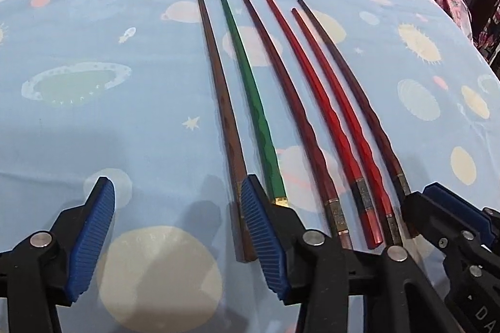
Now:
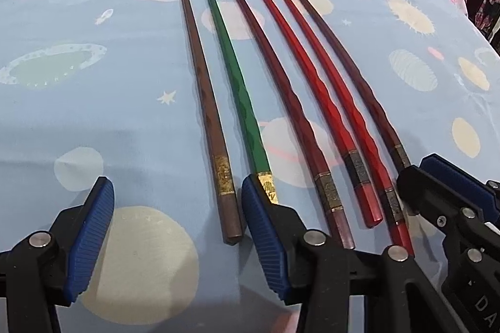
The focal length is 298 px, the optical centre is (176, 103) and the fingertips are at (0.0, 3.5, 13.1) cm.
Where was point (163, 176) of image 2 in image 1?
[190, 201]
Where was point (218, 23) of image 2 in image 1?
[238, 49]
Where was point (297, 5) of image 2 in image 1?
[312, 32]
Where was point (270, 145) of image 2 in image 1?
[286, 172]
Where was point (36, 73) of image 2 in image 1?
[60, 90]
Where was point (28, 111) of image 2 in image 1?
[54, 129]
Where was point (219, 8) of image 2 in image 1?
[239, 32]
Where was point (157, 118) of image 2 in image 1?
[181, 144]
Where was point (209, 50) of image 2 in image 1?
[230, 77]
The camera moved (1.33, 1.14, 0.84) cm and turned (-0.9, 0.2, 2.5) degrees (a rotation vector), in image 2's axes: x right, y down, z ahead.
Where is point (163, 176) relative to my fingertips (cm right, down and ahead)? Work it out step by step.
In image 1: (190, 201)
Lens distortion: small
Without the rotation = (190, 201) rotated by (0.9, -0.2, -2.5) degrees = (193, 195)
Disparity in x = 193 - 163 = 30 px
Pixels from centre = 193 - 176 = 17 px
Depth = (focal length * move right - pixels from centre * move ahead) / disparity = (298 * 1.33 - 17 * 0.84) / 30 = (396.34 - 14.28) / 30 = 382.06 / 30 = 12.7 cm
Right of the camera = (x - centre x) * depth / focal length = (163 - 176) * 12.7 / 298 = -0.6 cm
Down from the camera = (y - centre y) * depth / focal length = (176 - 103) * 12.7 / 298 = 3.1 cm
Offset = (right, down, depth) - fingertips = (-0.6, 3.1, 12.7) - (0.0, 3.5, 13.1) = (-0.6, -0.4, -0.4) cm
Between the fingers? yes
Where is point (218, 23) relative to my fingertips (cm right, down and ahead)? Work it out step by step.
In image 1: (238, 49)
Lens distortion: small
Without the rotation = (238, 49) rotated by (0.9, -0.2, -2.5) degrees = (235, 42)
Disparity in y = 42 - 23 = 19 px
Pixels from centre = 42 - 103 = -61 px
Depth = (focal length * move down - pixels from centre * move ahead) / disparity = (298 * 1.14 - (-61) * 0.84) / 19 = (339.72 - (-51.24)) / 19 = 390.96 / 19 = 20.6 cm
Right of the camera ≈ 3.0 cm
Down from the camera ≈ -5.7 cm
Offset = (right, down, depth) - fingertips = (3.0, -5.7, 20.6) - (0.0, 3.5, 13.1) = (3.0, -9.2, 7.5) cm
Between the fingers? no
